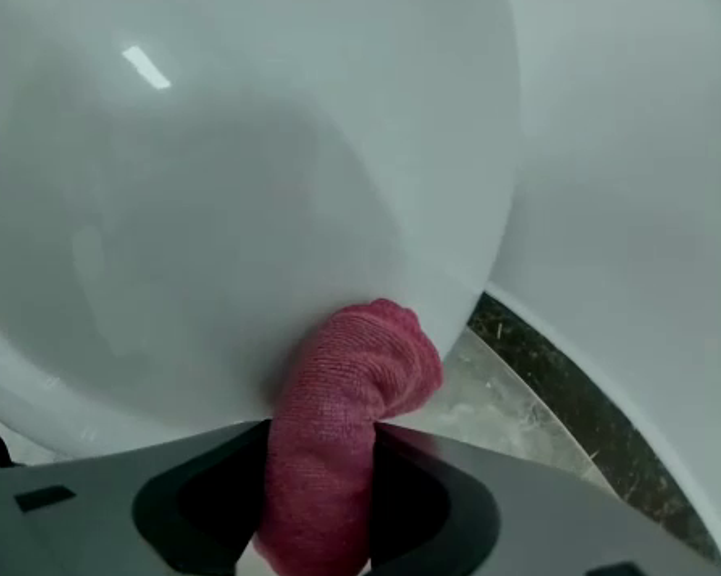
### Tell me the distance from the viewpoint to the point at (x=363, y=391). [cm] Roughly is fine. Digits only.
8

### How far is the point at (x=462, y=373) from where the picture was taken? [cm] Roughly is fine. Digits only.
41

### Checking: how far is the point at (x=423, y=417) from my camera right now? [cm] Roughly is fine. Digits only.
35

